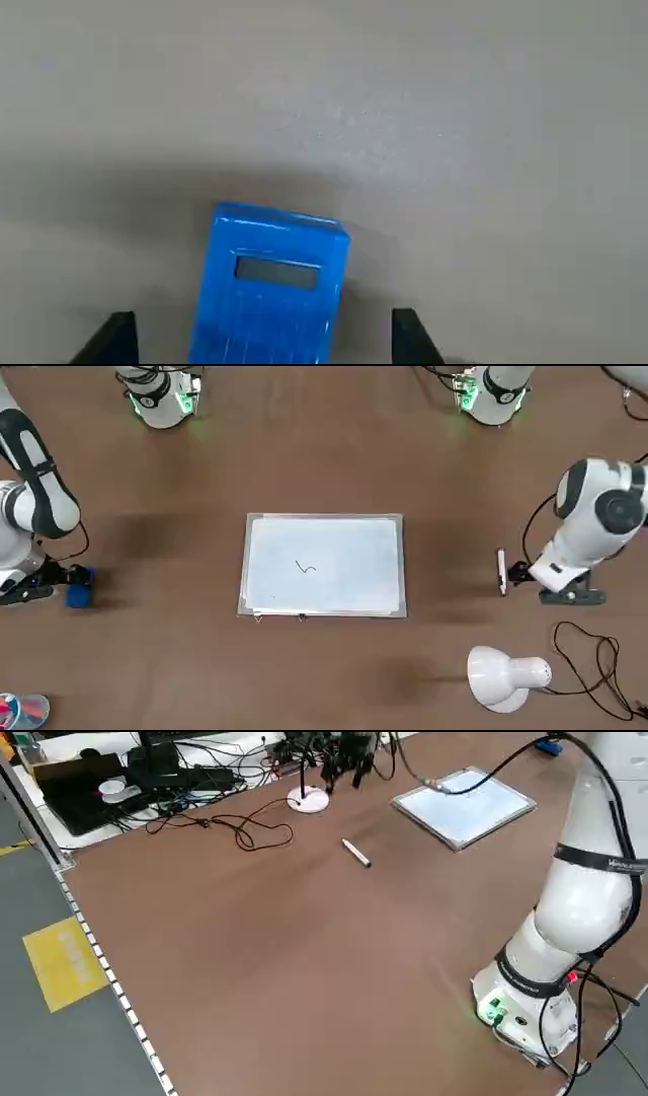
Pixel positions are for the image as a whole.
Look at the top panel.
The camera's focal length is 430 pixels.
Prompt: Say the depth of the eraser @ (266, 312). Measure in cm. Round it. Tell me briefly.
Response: Maybe 16 centimetres.

